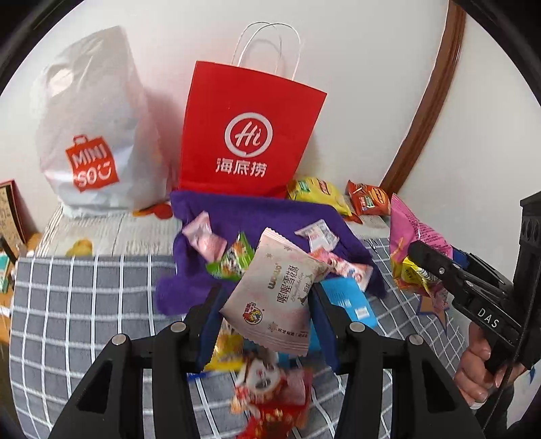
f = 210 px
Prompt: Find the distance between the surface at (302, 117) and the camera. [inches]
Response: 12.9 inches.

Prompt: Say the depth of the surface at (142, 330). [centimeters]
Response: 19.8 centimeters.

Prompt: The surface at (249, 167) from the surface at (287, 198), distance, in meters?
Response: 0.138 meters.

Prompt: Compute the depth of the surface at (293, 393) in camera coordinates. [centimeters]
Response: 16.0 centimeters.

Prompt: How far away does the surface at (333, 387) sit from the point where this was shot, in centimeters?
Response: 20.8 centimeters.

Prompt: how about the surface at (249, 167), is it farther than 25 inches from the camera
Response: No.

